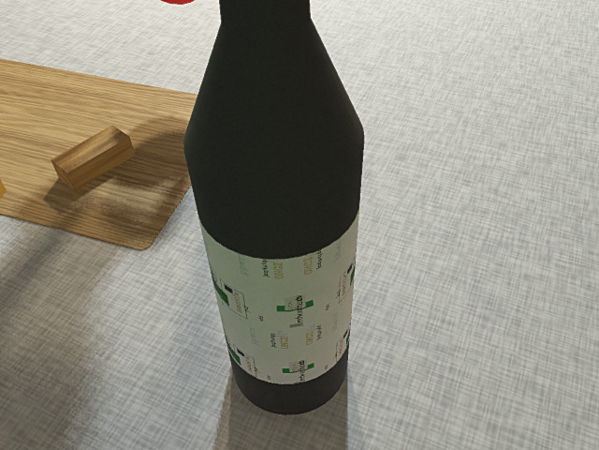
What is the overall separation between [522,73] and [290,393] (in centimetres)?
44.3

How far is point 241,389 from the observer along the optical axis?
35.6cm

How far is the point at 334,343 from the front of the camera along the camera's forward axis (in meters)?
0.310

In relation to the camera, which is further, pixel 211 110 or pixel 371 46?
pixel 371 46

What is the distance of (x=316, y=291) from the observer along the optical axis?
263mm

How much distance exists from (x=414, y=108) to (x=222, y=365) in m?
0.324

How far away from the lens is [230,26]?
19.2 cm

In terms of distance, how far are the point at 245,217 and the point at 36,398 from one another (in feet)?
0.756

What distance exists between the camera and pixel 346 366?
1.185ft

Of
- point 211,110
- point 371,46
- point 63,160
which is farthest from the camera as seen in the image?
point 371,46

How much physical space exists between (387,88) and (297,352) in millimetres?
367

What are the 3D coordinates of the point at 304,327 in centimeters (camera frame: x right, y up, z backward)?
(0.3, -5.1, -28.1)

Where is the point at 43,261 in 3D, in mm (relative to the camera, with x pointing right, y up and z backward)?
(-197, -28, -439)

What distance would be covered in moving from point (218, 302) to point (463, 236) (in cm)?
22.7

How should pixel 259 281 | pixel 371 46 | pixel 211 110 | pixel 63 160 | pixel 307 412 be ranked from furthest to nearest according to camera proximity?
pixel 371 46 → pixel 63 160 → pixel 307 412 → pixel 259 281 → pixel 211 110

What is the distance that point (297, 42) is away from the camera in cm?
19.5

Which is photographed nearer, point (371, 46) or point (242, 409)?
point (242, 409)

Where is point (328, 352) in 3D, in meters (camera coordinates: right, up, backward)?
(0.016, -0.070, -0.311)

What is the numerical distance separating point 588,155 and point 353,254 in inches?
13.30

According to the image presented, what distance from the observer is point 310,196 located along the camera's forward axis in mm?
218

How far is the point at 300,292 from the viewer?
25.9 cm

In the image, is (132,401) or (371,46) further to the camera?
(371,46)

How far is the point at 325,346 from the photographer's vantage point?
30.4 centimetres
